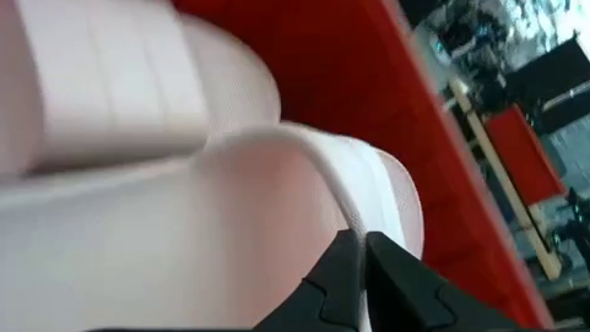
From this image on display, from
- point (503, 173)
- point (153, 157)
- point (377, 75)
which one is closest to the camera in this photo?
point (153, 157)

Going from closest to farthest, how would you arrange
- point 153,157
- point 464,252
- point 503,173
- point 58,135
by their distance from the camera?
point 58,135, point 153,157, point 464,252, point 503,173

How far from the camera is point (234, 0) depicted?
26.8 cm

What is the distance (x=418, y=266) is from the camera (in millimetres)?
78

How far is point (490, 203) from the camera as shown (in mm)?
233

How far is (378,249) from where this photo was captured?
0.289 feet

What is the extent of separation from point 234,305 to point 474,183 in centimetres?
15.6

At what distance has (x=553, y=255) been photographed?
199.9 centimetres

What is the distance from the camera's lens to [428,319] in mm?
58

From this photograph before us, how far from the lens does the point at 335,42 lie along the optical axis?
11.65 inches

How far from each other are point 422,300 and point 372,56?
0.783 ft

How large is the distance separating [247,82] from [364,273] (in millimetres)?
184

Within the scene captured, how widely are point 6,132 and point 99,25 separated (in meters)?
0.063

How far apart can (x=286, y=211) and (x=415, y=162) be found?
13.2cm

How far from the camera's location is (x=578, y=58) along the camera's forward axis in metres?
2.719

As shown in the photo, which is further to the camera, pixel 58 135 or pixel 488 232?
pixel 488 232

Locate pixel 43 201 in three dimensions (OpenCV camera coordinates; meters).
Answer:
(-0.106, 0.015, 0.173)

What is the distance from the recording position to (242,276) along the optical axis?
173 millimetres

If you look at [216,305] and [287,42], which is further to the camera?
[287,42]

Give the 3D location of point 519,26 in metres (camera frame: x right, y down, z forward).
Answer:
(1.857, -1.157, 3.171)

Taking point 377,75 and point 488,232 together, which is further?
point 377,75

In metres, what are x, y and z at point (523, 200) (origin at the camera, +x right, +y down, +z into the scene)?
(1.243, 0.186, 2.065)

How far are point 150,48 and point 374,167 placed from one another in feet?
0.456
